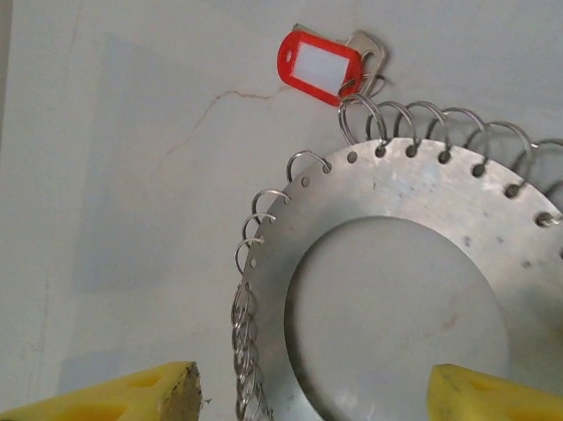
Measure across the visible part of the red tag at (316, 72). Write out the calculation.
Real size ≈ 2.1 cm
Opposite edges: (307, 92), (331, 42)
Apparent size = √((331 − 307)² + (92 − 42)²) = 55 px
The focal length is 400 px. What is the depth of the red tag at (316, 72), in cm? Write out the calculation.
Distance from the camera = focal length × real size / apparent size = 400 × 2.1 / 55 = 15.3 cm
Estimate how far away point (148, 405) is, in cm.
7.0
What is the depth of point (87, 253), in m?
0.31
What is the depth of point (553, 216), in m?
0.11
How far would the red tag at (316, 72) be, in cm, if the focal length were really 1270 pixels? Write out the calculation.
Distance from the camera = focal length × real size / apparent size = 1270 × 2.1 / 55 = 48.5 cm
